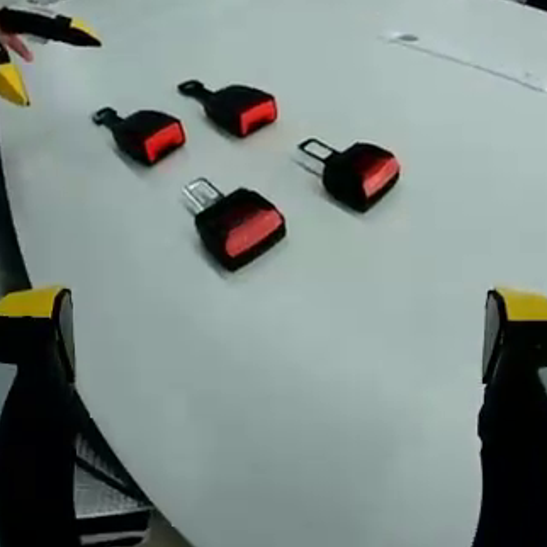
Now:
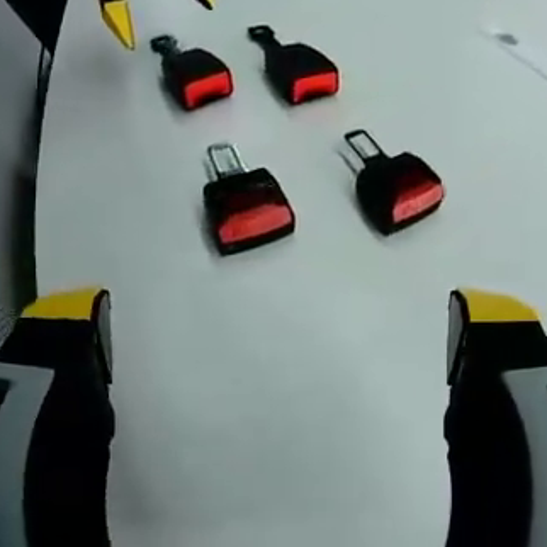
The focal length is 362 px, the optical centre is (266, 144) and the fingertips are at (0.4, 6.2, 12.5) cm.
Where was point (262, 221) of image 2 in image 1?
[259, 229]
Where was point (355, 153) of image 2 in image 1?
[313, 158]
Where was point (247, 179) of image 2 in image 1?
[231, 200]
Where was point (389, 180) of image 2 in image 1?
[351, 168]
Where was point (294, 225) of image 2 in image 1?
[285, 226]
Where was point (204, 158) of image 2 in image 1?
[182, 197]
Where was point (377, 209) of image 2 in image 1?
[349, 193]
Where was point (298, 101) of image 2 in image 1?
[246, 132]
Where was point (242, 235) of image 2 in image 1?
[246, 245]
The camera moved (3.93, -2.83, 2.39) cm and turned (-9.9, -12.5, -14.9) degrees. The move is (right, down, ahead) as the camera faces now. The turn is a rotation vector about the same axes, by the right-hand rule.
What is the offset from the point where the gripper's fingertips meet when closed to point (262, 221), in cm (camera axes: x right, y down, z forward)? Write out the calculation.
Match in image 1: (259, 229)
Lens distortion: small
Without the rotation = (259, 229) rotated by (9.9, 12.5, 14.9) degrees = (324, 172)
Disparity in x = 324 - 262 = 62 px
Pixels from centre = 324 - 266 = 58 px
Depth = (focal length * move right - pixels from centre * move ahead) / disparity = (362 * 3.93 - 58 * 2.39) / 62 = (1422.66 - 138.62) / 62 = 1284.04 / 62 = 20.7 cm
Right of the camera = (x - centre x) * depth / focal length = (262 - 266) * 20.7 / 362 = -0.2 cm
Down from the camera = (y - centre y) * depth / focal length = (221 - 144) * 20.7 / 362 = 4.4 cm
Offset = (right, down, depth) - fingertips = (-0.2, 4.4, 20.7) - (0.4, 6.2, 12.5) = (-0.6, -1.8, 8.2) cm
Between the fingers? no
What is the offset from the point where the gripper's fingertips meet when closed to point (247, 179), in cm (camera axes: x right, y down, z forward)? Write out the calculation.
Match in image 1: (231, 200)
Lens distortion: small
Without the rotation = (231, 200) rotated by (9.9, 12.5, 14.9) degrees = (305, 137)
Disparity in x = 305 - 247 = 58 px
Pixels from centre = 305 - 266 = 39 px
Depth = (focal length * move right - pixels from centre * move ahead) / disparity = (362 * 3.93 - 39 * 2.39) / 58 = (1422.66 - 93.21) / 58 = 1329.45 / 58 = 22.9 cm
Right of the camera = (x - centre x) * depth / focal length = (247 - 266) * 22.9 / 362 = -1.2 cm
Down from the camera = (y - centre y) * depth / focal length = (179 - 144) * 22.9 / 362 = 2.2 cm
Offset = (right, down, depth) - fingertips = (-1.2, 2.2, 22.9) - (0.4, 6.2, 12.5) = (-1.6, -4.0, 10.4) cm
Between the fingers? no
